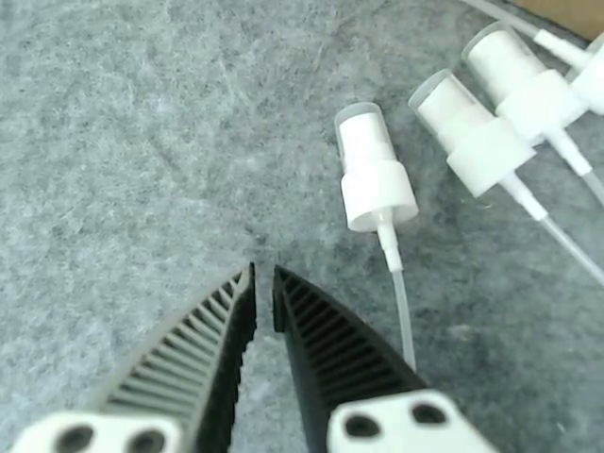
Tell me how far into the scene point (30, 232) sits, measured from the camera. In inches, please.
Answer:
6 inches
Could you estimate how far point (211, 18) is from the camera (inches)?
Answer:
6 inches
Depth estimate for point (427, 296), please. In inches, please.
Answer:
5 inches
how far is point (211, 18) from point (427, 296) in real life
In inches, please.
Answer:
5 inches
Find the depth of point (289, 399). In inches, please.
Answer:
5 inches
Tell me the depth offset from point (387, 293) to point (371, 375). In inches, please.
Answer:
-2 inches
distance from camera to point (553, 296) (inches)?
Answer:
5 inches
